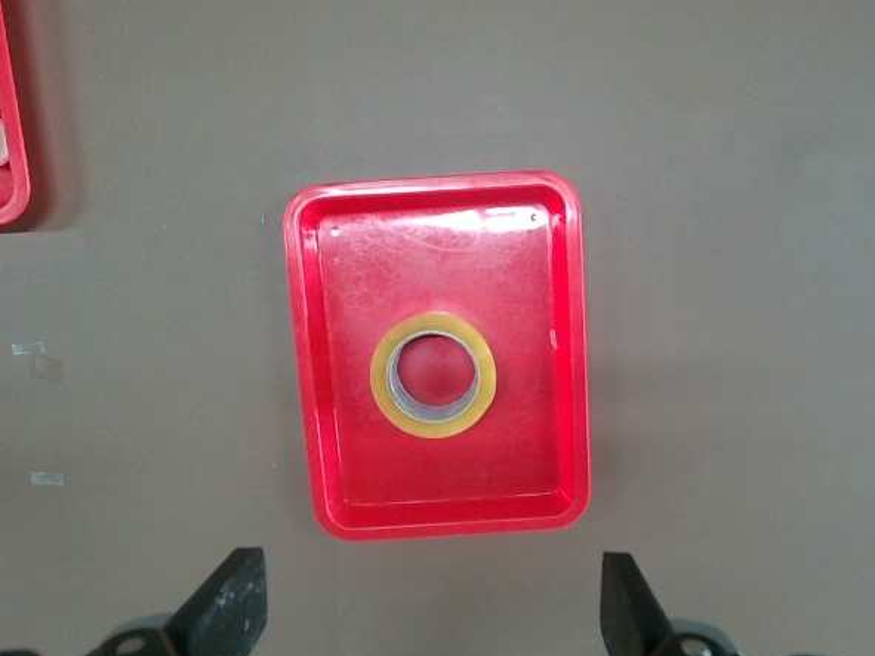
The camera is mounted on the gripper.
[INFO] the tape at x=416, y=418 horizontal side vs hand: left
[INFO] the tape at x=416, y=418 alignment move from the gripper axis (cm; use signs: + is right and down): -4.0, 3.5
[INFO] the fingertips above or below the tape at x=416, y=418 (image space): below
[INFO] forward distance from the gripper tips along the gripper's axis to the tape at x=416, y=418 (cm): 35.0
